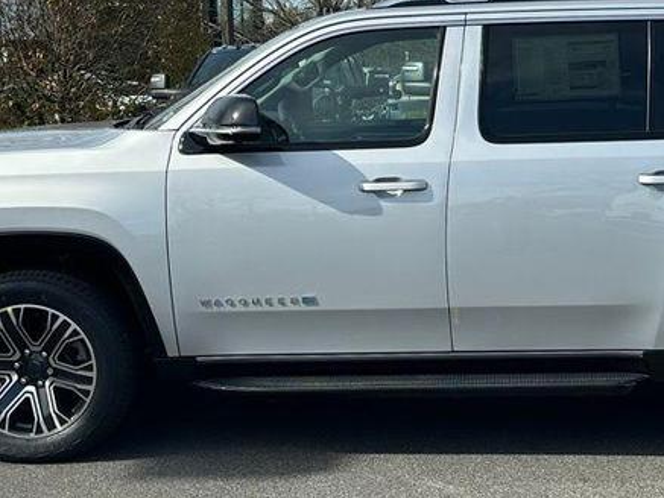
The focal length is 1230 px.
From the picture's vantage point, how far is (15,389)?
5.27m

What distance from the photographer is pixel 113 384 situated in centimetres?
518

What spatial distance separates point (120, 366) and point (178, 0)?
38.6 ft

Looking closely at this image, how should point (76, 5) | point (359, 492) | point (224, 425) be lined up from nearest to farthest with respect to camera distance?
point (359, 492) < point (224, 425) < point (76, 5)

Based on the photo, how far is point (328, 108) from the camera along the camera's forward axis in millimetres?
4995

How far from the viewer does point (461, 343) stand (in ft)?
16.3

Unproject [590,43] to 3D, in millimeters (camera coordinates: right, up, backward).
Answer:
(1043, 832, -4883)

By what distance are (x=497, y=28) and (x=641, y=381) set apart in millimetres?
1543

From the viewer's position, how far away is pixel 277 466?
5180mm

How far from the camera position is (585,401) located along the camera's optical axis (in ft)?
19.3

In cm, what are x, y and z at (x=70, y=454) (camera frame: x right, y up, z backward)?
(-107, -85, -529)

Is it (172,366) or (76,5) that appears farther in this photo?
(76,5)

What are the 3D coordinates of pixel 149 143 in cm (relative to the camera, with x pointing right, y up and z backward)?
(-73, 43, -508)

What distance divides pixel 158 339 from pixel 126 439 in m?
0.69

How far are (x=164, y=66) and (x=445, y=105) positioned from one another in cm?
1239

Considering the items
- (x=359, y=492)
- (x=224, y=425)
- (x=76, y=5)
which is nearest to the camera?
(x=359, y=492)

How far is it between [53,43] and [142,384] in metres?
9.57

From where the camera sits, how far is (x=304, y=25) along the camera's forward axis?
5.35 meters

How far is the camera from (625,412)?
18.8 feet

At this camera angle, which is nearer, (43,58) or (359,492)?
(359,492)

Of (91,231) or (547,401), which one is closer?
(91,231)

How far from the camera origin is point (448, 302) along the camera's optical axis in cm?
490

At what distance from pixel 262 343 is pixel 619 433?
1649mm
